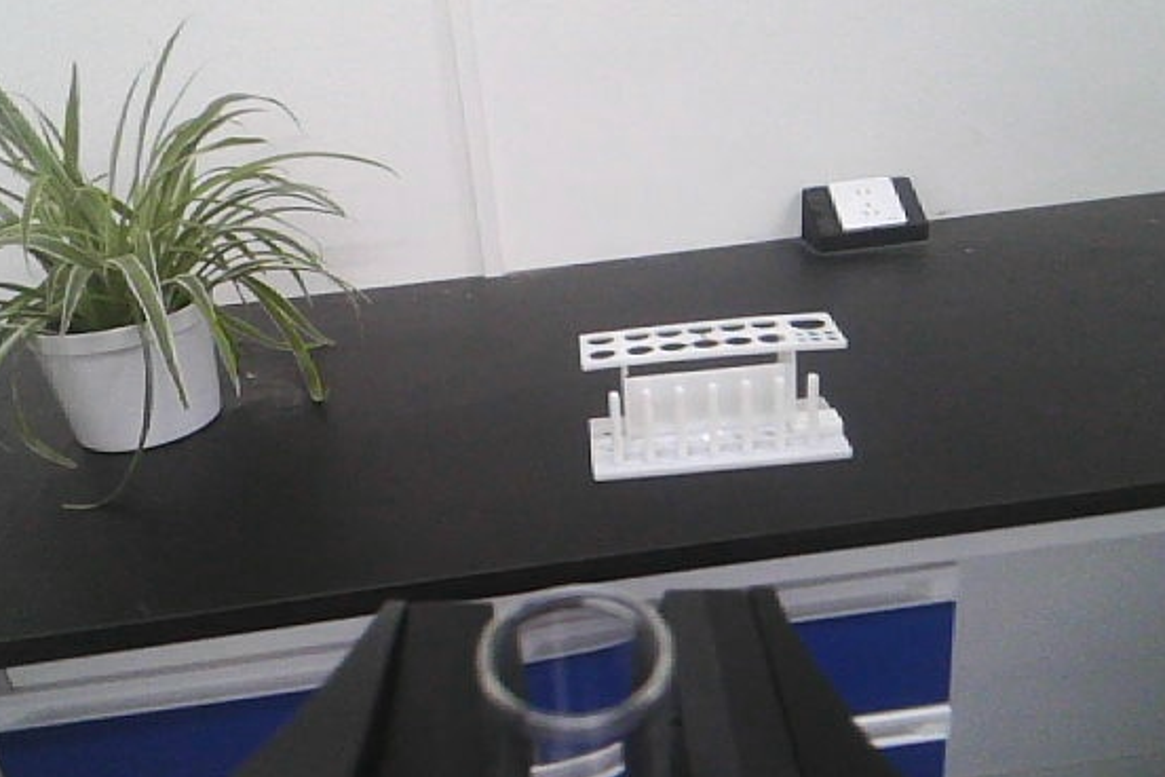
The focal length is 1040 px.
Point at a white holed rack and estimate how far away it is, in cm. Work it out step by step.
Location: (731, 412)
Edges: (710, 321), (724, 466)
Span in pixels = sqrt((724 - 710)^2 + (466 - 321)^2) = 146 px
Physical span ≈ 12.7 cm
Distance = focal length * physical span / span in pixels = 1040 * 12.7 / 146 = 90.5 cm
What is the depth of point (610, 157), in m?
1.36
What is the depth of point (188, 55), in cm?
125.6
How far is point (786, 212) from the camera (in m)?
1.42
